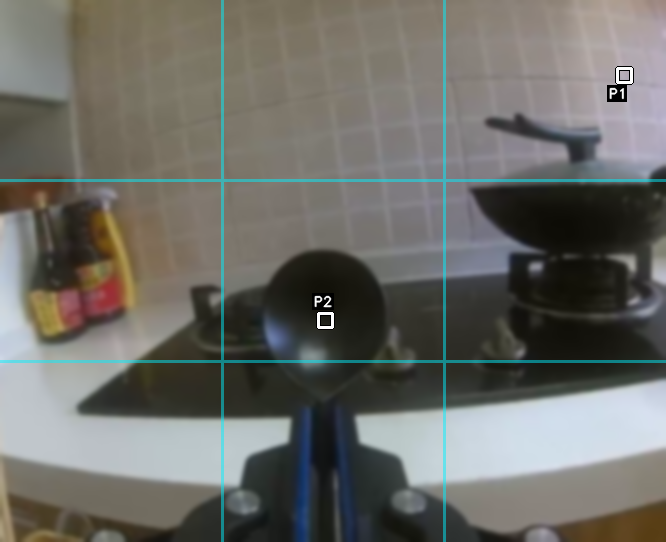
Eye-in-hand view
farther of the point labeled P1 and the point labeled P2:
The point labeled P1.
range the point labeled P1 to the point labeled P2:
90.8 cm.
